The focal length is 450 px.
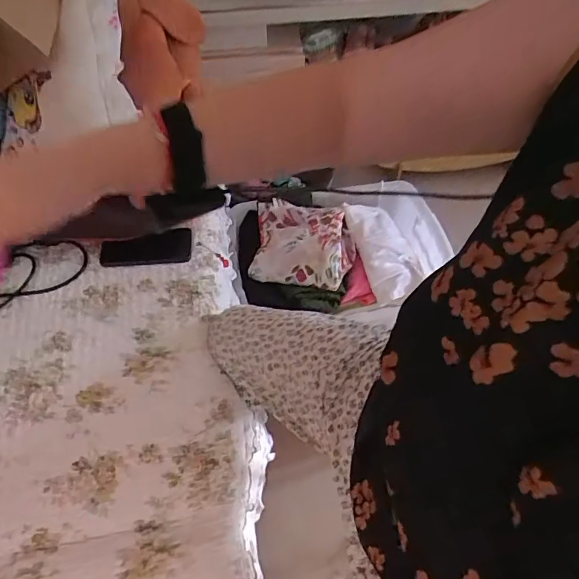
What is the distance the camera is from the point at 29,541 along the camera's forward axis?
0.601 meters

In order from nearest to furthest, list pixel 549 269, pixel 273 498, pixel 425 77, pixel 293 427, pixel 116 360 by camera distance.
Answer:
pixel 549 269
pixel 425 77
pixel 293 427
pixel 116 360
pixel 273 498

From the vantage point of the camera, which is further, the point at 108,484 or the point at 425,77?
the point at 108,484

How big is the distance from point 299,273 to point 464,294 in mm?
676

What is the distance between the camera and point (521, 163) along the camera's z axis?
27.1cm

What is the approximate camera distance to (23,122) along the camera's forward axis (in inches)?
29.22

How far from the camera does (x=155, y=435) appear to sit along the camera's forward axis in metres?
0.667

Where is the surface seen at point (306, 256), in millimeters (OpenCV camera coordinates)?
(37, -71, 963)

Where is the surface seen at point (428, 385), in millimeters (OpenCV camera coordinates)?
(122, 84, 390)

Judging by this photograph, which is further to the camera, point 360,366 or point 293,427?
point 293,427

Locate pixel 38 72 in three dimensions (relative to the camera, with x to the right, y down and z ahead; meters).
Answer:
(-0.401, -0.347, 0.716)

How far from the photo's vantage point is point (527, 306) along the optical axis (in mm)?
228

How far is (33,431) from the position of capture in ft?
2.183

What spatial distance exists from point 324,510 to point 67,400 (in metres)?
0.607

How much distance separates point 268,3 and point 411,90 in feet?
4.348

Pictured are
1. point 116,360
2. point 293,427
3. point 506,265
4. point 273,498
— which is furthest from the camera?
point 273,498

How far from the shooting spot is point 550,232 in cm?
23.6

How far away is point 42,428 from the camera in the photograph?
2.195 feet

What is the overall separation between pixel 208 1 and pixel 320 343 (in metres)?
1.401

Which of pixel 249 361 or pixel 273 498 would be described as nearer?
pixel 249 361

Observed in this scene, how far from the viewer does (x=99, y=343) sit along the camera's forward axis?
0.752m

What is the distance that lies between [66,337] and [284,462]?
1.779ft

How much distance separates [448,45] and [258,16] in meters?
1.337
